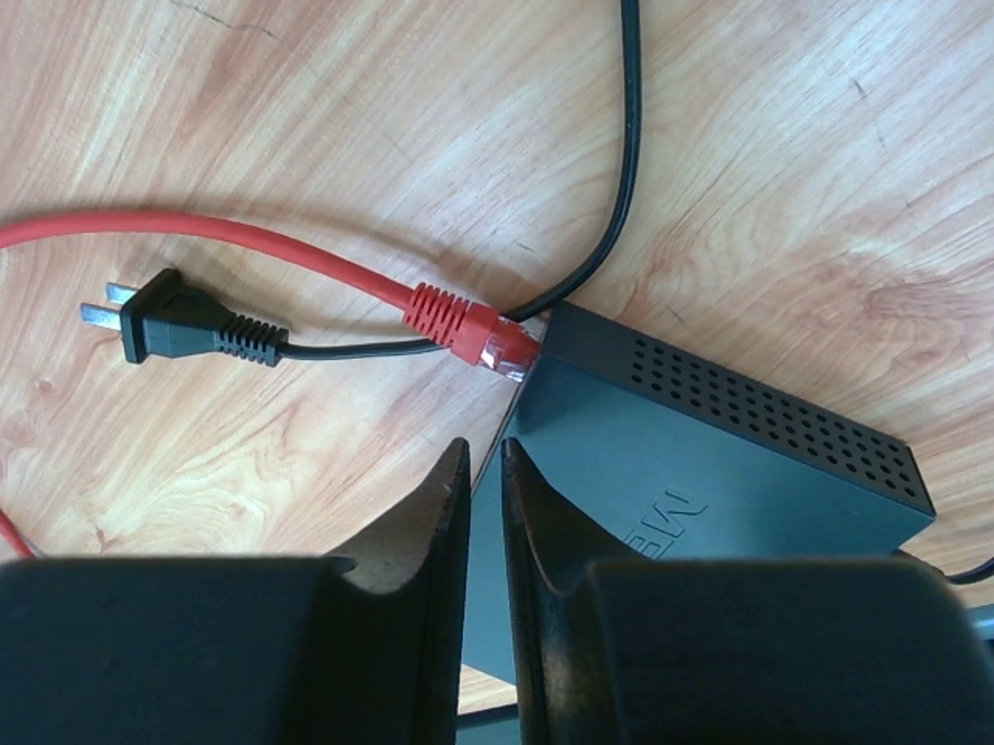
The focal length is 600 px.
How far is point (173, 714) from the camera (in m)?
0.029
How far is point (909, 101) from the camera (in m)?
0.110
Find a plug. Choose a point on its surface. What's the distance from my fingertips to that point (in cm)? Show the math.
Where the fingertips would meet: pixel (485, 452), depth: about 14.9 cm
Plug: pixel (171, 318), depth: about 16.6 cm
Ahead = object depth - fingertip depth = 16.6 - 14.9 = 1.7 cm
Right of the fingertips: about -8.7 cm
Down from the fingertips: about -3.4 cm
Total distance = sqrt(ahead^2 + right^2 + down^2) = sqrt(1.7^2 + (-8.7)^2 + (-3.4)^2) = 9.5 cm
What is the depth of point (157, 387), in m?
0.219
